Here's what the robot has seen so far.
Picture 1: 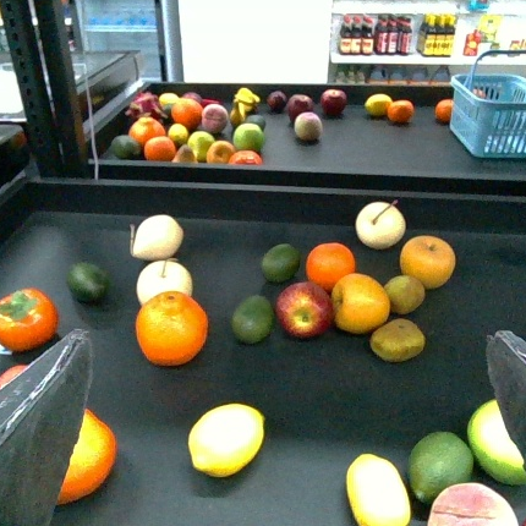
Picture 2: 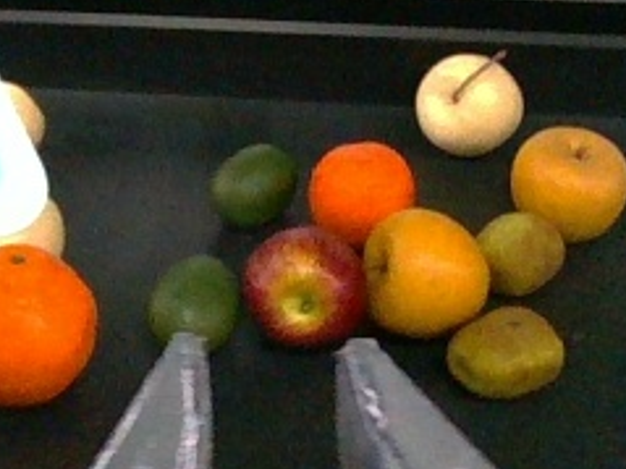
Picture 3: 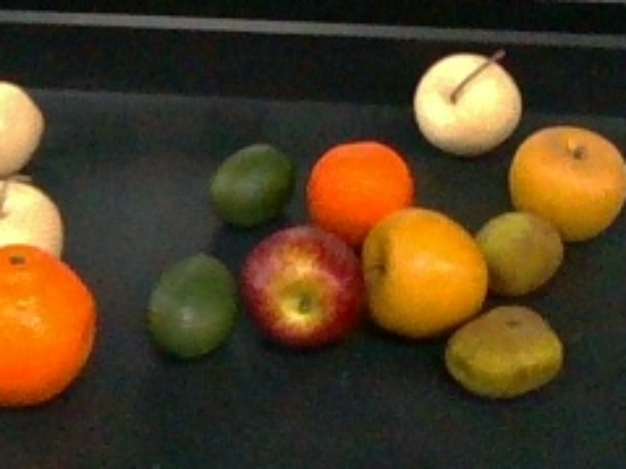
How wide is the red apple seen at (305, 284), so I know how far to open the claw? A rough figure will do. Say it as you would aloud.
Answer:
eight centimetres
